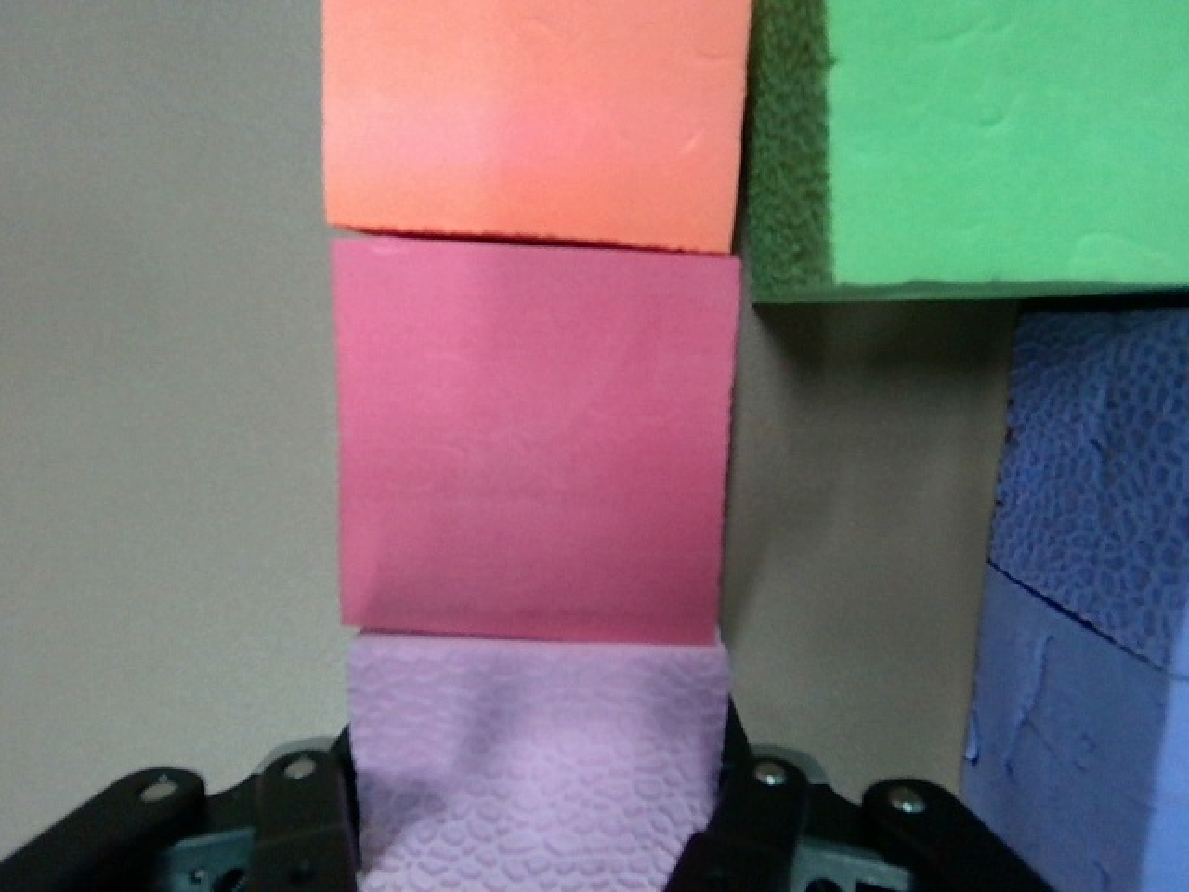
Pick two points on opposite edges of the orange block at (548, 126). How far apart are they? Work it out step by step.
Physical span ≈ 5.9 cm
Endpoints: (324, 126), (742, 126)
Span in pixels = 742 - 324 = 418 px
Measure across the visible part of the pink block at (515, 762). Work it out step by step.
Physical span ≈ 5.9 cm
Endpoints: (355, 762), (718, 762)
Span in pixels = 718 - 355 = 363 px
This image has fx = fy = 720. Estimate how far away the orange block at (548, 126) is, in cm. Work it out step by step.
Distance = focal length · physical span / span in pixels = 720 · 5.9 / 418 = 10.2 cm
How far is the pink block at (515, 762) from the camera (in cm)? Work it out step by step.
Distance = focal length · physical span / span in pixels = 720 · 5.9 / 363 = 11.7 cm
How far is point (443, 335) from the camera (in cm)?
10.5
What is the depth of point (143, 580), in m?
0.173
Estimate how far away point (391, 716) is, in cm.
11.4
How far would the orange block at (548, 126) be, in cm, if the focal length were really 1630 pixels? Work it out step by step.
Distance = focal length · physical span / span in pixels = 1630 · 5.9 / 418 = 23.0 cm
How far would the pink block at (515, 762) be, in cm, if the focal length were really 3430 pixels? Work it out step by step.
Distance = focal length · physical span / span in pixels = 3430 · 5.9 / 363 = 55.7 cm
